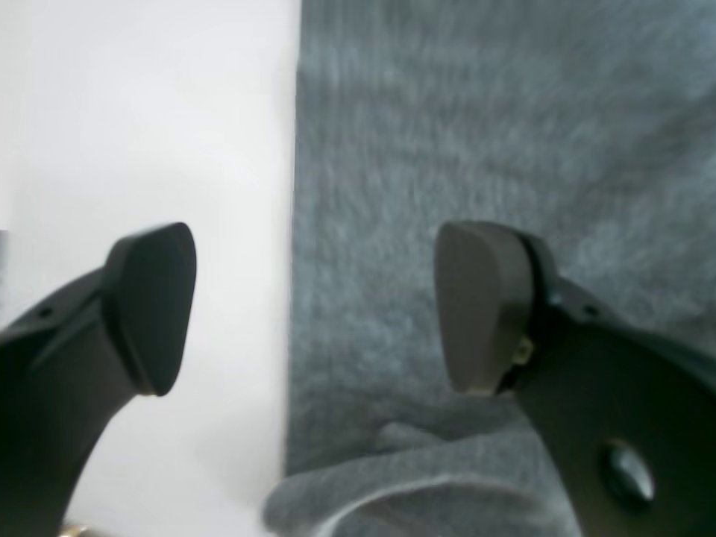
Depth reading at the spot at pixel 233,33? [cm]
20.8 cm.

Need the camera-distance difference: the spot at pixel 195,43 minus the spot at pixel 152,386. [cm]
12.9 cm.

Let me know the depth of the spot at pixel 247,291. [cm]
21.0 cm.

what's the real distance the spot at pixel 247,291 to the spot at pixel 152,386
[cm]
12.8 cm.

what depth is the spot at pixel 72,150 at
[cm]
22.7 cm.

